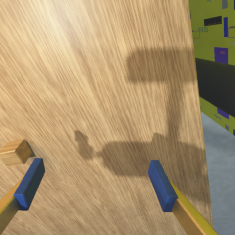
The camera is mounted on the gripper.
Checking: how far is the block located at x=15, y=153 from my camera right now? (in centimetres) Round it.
18 cm.
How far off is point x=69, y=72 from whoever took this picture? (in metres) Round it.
0.17 m.
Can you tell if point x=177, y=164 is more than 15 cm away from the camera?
Yes.
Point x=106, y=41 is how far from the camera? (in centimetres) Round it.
16 cm.
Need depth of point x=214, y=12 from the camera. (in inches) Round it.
19 in.
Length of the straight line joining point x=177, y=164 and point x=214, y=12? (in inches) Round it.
19 in.
